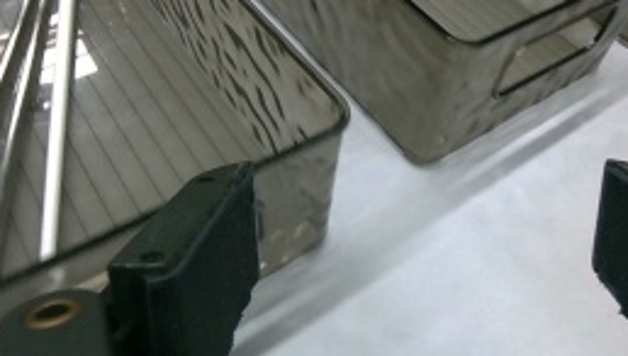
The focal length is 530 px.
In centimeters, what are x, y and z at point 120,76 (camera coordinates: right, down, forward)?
(-9.3, -5.0, 27.0)

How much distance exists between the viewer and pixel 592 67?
11.35 inches

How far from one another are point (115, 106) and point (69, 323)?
20.8cm

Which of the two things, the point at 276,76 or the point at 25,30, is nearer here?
the point at 276,76

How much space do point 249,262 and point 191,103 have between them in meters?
0.18

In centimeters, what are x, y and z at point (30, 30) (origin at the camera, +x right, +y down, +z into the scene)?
(-14.3, -7.6, 28.8)

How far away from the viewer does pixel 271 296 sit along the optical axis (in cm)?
20.9

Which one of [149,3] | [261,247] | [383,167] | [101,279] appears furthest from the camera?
[149,3]

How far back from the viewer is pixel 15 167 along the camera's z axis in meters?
0.24

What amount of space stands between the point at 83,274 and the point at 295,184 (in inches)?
2.50

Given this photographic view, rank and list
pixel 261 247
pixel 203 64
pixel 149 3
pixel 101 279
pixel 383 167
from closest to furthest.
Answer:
pixel 101 279, pixel 261 247, pixel 383 167, pixel 203 64, pixel 149 3

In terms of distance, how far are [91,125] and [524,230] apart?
0.660 ft

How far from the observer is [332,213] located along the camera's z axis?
0.23 meters

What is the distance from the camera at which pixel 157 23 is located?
0.29m

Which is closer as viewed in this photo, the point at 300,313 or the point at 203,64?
the point at 300,313

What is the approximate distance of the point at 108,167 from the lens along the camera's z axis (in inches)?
9.42

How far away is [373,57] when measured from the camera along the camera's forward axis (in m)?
0.24

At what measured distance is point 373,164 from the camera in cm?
24.9

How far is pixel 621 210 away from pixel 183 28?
0.23 m

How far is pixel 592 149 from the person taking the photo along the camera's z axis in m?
0.26

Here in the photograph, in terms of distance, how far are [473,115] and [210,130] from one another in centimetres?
12.1

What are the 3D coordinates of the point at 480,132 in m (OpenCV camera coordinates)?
(0.083, -0.022, 0.254)

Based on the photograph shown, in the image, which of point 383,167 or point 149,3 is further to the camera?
point 149,3
